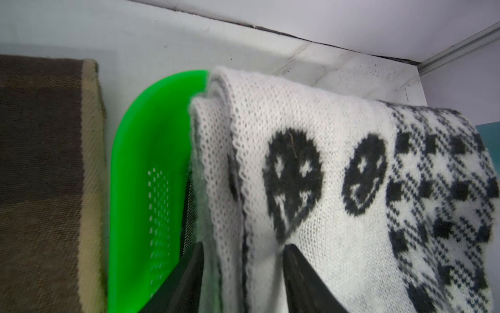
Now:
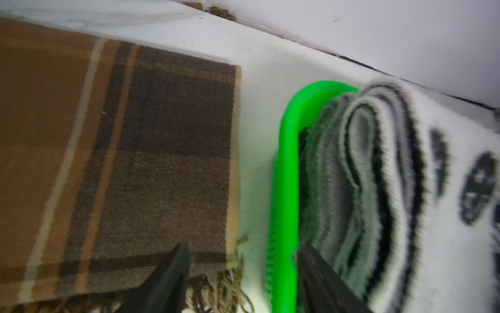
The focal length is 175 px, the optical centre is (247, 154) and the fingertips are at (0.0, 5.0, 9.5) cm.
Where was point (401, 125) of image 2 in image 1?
[229, 140]
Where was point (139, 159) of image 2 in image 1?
out of view
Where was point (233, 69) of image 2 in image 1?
[77, 67]
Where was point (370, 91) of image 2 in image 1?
[211, 87]
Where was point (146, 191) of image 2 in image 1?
out of view
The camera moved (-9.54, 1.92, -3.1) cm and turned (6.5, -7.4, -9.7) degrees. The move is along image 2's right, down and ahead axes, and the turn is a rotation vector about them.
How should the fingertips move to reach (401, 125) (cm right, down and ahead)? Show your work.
Same point in image 1: (229, 140)
Lens distortion: small
Corrected for the turn = (229, 140) rotated by (-6.5, 7.4, 9.7) degrees = (253, 159)
Shift in x = 253 - 401 = -148 px
Pixels from centre = 253 - 247 = 6 px
Depth = (focal length * move right - pixels from centre * move ahead) / shift = (175 * (-9.54) - 6 * (-3.1)) / (-148) = (-1669.5 - (-18.6)) / (-148) = -1650.9 / (-148) = 11.2 cm
Right of the camera = (x - centre x) * depth / focal length = (401 - 247) * 11.2 / 175 = 9.9 cm
Down from the camera = (y - centre y) * depth / focal length = (125 - 154) * 11.2 / 175 = -1.9 cm
Offset = (right, down, depth) - fingertips = (9.9, -1.9, 11.2) - (0.0, 5.0, 9.5) = (9.9, -6.9, 1.7) cm
Between the fingers? no
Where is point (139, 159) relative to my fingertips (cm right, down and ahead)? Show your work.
Same point in image 1: out of view, so can't triangulate
Estimated depth ~ 15.9 cm
Right of the camera = (x - centre x) * depth / focal length = (139 - 247) * 15.9 / 175 = -9.8 cm
Down from the camera = (y - centre y) * depth / focal length = (159 - 154) * 15.9 / 175 = 0.5 cm
Offset = (right, down, depth) - fingertips = (-9.8, 0.5, 15.9) - (0.0, 5.0, 9.5) = (-9.8, -4.5, 6.4) cm
Between the fingers? no
